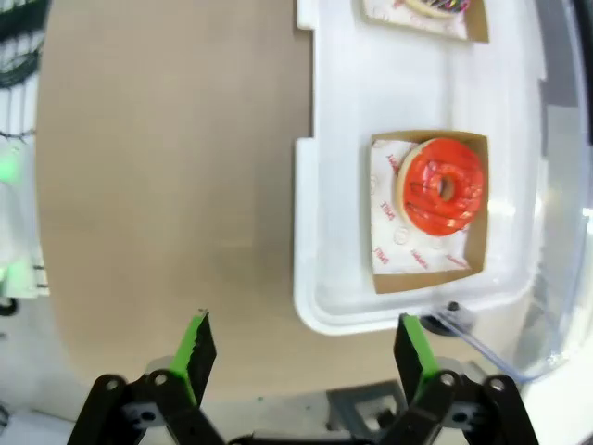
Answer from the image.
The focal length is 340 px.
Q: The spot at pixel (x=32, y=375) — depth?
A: 107.2 centimeters
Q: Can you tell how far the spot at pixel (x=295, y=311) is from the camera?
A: 32.5 centimeters
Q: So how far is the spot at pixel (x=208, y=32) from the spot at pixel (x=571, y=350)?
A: 78.0 centimeters
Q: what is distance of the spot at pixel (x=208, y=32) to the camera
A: 25.9 centimeters
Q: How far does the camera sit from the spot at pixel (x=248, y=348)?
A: 32.5 centimeters
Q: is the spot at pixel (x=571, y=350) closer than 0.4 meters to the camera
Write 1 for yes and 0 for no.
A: 0
